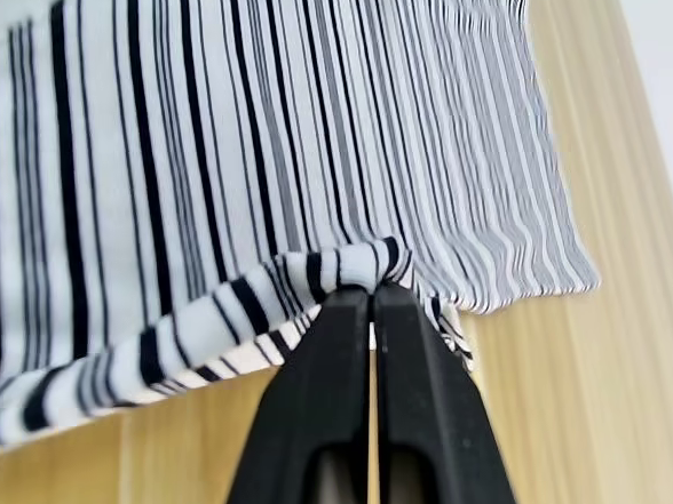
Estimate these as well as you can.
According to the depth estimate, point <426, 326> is 72 millimetres from the camera.
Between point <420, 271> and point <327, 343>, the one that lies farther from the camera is point <420, 271>.
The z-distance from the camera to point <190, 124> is 140 millimetres.
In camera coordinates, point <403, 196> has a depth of 208 millimetres.
